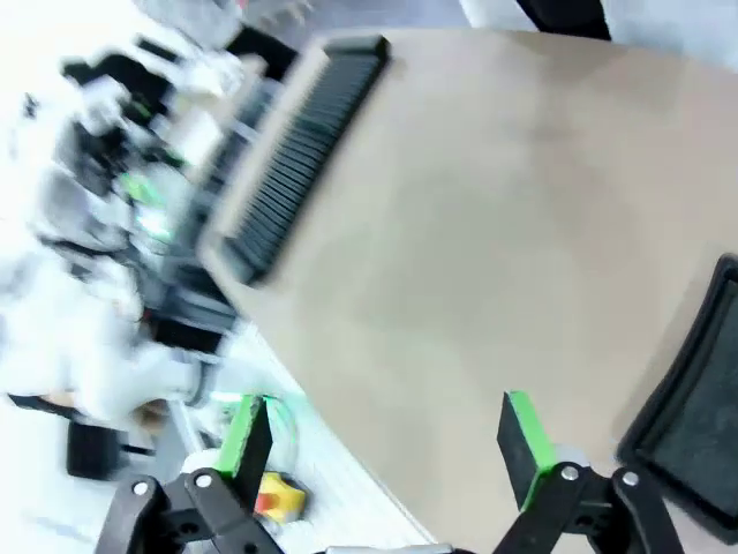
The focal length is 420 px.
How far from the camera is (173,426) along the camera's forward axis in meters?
1.08

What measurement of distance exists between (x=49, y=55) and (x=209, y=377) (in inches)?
178.26

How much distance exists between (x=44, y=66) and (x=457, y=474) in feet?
16.56

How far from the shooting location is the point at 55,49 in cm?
291.4

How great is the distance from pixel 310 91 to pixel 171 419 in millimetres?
988

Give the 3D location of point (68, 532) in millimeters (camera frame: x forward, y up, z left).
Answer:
(2017, -1787, 2191)

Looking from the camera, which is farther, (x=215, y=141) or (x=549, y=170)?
(x=215, y=141)

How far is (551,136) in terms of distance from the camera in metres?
0.41

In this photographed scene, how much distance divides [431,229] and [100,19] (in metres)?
4.79

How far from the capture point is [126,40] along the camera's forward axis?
11.181 ft

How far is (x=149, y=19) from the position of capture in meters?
3.39

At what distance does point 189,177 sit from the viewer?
172.1 cm

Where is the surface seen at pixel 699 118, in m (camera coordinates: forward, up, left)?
(0.292, 0.165, -0.325)

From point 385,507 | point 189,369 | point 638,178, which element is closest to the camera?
point 638,178

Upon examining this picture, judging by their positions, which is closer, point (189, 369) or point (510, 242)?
point (510, 242)

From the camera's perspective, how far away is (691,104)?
299 millimetres

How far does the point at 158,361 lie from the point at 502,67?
0.78m

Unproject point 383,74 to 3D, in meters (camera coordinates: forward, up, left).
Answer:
(0.658, 0.368, -0.021)

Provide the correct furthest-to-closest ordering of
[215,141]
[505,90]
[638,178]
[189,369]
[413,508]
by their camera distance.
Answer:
[215,141]
[189,369]
[505,90]
[413,508]
[638,178]

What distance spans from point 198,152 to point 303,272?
137.2cm

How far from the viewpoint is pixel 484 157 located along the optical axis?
465 millimetres

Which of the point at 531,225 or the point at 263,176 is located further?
the point at 263,176

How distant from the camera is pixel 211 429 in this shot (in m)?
0.88
